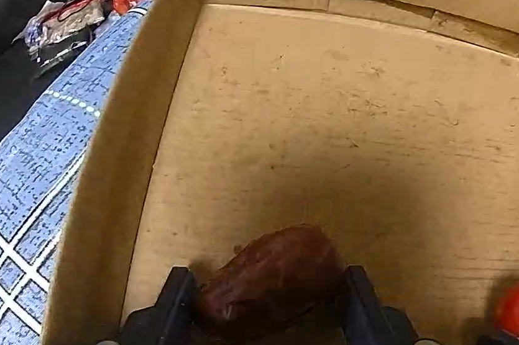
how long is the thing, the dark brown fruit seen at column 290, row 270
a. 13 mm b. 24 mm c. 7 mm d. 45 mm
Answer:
d
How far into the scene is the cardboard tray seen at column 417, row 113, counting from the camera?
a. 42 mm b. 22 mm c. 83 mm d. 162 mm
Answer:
d
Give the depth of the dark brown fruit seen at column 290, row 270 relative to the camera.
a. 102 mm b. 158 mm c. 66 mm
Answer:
a
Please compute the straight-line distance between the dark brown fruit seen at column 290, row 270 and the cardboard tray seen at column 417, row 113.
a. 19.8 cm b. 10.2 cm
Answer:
b
